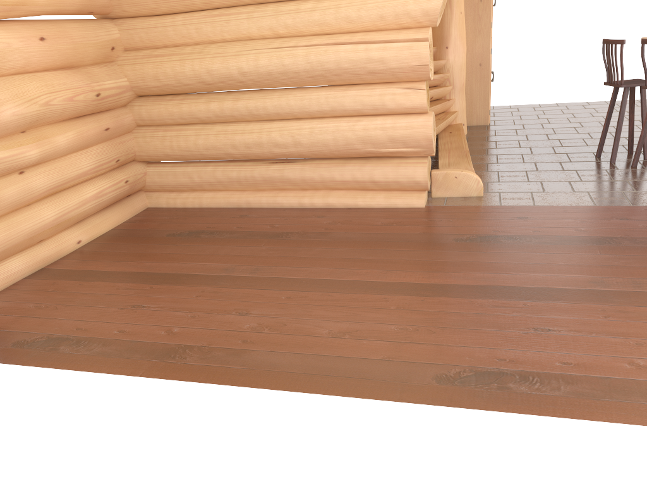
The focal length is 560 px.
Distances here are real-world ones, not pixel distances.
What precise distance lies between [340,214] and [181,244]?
1.53 meters

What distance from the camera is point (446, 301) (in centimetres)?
362

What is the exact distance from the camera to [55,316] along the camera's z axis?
3.89m

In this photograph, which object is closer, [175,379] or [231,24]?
[175,379]

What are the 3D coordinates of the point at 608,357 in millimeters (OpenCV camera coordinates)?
(1478, 596, 2910)

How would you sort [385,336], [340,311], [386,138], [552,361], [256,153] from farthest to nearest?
[256,153] > [386,138] > [340,311] > [385,336] > [552,361]

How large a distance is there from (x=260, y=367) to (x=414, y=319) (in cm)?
100

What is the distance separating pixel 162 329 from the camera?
3595 millimetres

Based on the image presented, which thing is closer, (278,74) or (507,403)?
(507,403)

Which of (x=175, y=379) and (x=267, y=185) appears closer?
(x=175, y=379)

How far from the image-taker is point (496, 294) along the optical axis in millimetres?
3656

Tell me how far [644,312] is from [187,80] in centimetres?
443

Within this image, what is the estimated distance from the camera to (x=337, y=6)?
16.7 feet

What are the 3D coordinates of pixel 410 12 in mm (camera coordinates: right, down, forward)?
(763, -2018, 4923)

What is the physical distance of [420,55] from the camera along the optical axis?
4.91 meters

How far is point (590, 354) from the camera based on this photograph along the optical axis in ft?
9.68

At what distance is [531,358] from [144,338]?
228cm

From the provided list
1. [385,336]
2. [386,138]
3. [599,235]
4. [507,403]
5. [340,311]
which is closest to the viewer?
[507,403]

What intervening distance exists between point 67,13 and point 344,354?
420 centimetres

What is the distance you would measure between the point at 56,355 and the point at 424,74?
372 cm

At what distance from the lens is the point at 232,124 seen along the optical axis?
5.75 m

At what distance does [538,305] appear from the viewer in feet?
11.4

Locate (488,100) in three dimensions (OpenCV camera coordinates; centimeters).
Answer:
(261, -225, 888)
